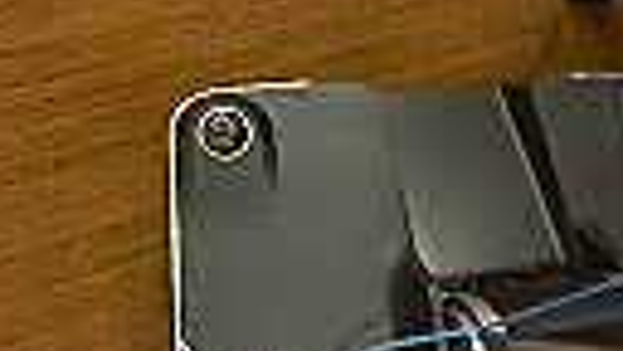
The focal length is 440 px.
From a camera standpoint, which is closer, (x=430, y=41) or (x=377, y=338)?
(x=377, y=338)

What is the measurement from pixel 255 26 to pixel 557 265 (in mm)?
630

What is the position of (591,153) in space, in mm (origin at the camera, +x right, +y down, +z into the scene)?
(343, -27, 516)

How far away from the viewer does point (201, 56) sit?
1.881 feet

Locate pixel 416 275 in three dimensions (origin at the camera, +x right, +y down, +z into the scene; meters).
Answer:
(0.104, 0.099, 0.429)

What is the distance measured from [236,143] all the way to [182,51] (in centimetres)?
19.7

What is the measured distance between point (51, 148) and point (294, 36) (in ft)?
1.23

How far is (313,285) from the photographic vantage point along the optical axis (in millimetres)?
420

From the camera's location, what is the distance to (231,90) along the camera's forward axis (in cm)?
48.8

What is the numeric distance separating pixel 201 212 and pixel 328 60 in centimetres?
26.9

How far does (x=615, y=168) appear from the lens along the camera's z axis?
20.22 inches

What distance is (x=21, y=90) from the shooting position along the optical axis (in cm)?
75.8

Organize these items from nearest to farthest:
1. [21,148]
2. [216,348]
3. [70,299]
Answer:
[216,348], [70,299], [21,148]

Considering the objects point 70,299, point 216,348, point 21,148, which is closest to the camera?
point 216,348

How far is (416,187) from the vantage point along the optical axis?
493 millimetres

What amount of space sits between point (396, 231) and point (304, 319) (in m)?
0.13

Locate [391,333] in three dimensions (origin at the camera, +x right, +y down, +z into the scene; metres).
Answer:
(0.076, 0.149, 0.407)

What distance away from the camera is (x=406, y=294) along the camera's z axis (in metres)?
0.42

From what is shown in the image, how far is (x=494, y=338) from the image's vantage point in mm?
324

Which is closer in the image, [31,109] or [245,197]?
[245,197]

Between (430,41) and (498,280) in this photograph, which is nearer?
(498,280)

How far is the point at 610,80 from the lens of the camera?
1.792 feet

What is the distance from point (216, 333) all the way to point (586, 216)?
426 mm
